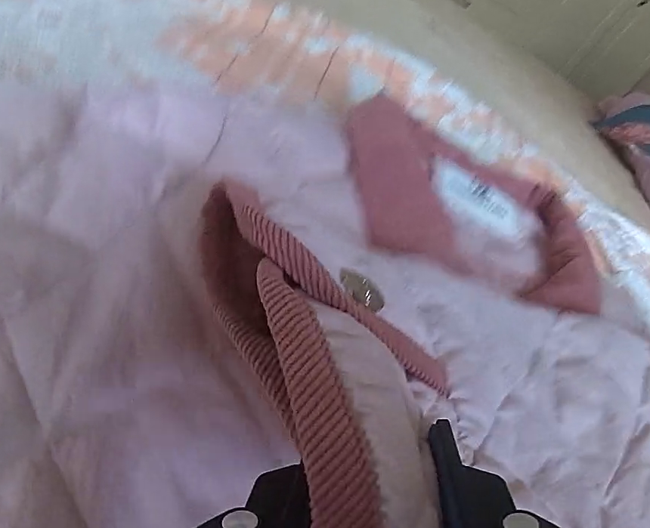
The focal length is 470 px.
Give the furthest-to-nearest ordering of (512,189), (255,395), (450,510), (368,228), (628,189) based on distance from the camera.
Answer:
1. (628,189)
2. (512,189)
3. (368,228)
4. (255,395)
5. (450,510)

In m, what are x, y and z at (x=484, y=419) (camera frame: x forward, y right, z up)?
(0.171, 0.064, -0.062)

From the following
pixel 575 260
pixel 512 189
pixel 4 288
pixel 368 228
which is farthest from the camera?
pixel 512 189

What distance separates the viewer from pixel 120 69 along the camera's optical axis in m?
0.290

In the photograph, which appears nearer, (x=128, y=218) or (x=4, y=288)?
(x=4, y=288)

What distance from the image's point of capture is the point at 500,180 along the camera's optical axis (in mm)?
372

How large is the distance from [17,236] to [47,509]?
0.310 feet

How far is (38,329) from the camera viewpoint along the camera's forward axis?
0.430 ft

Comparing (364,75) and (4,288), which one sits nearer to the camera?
(4,288)

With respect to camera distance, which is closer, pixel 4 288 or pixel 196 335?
pixel 4 288

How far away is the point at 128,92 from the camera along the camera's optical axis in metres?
0.228

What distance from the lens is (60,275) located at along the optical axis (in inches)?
5.74

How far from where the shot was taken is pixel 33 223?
0.493 feet

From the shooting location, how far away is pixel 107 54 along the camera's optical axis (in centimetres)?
29.5

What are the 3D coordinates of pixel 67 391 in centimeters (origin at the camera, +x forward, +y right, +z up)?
(12.6, -8.2, -3.7)

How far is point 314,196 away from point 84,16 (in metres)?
0.274

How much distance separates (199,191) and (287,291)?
0.113 metres

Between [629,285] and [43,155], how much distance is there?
0.553 m

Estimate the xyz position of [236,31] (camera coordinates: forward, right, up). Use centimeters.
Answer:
(40.3, -8.8, 22.4)

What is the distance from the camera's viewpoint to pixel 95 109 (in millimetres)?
207

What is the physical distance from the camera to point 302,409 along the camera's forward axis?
9.2 centimetres

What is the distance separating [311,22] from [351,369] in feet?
1.499

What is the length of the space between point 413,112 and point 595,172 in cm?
49.8
